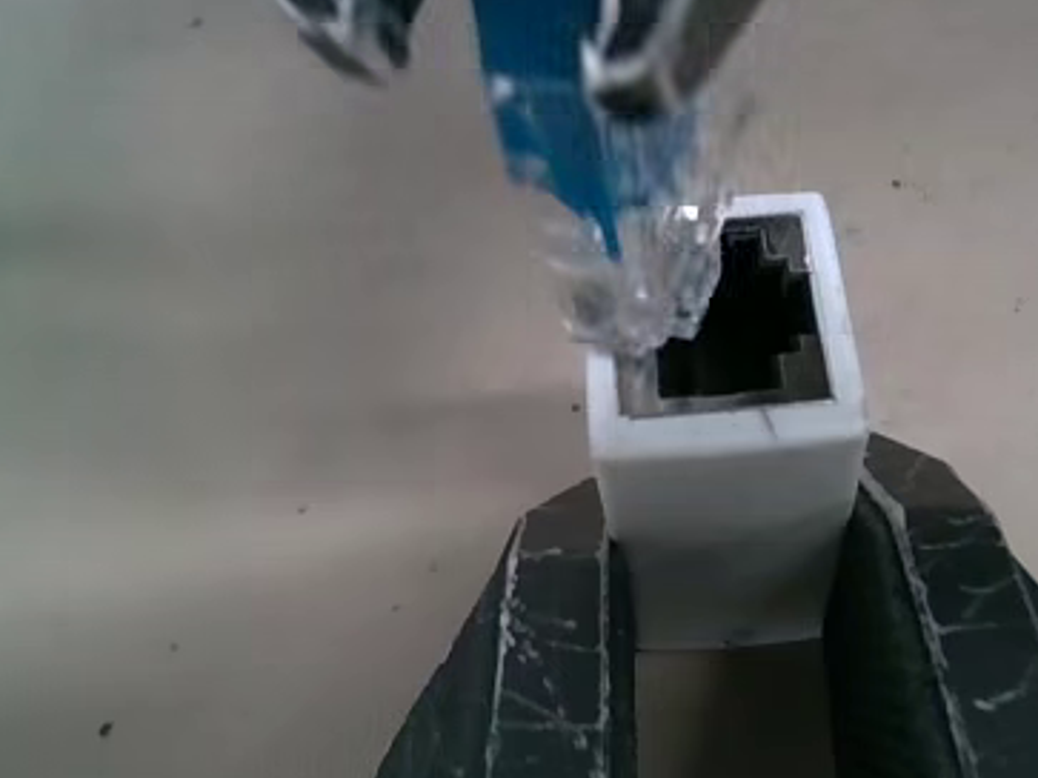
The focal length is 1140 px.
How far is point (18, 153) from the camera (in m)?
0.139
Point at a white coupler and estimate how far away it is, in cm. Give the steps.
Location: (730, 421)
Endpoints: (591, 440), (866, 406)
Apparent span = sqrt((866 - 591)**2 + (440 - 406)**2) = 277 px
Real span ~ 1.8 cm
Distance = focal length * real span / apparent span = 1140 * 1.8 / 277 = 7.4 cm
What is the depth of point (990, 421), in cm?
10.6
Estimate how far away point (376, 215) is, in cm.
12.6
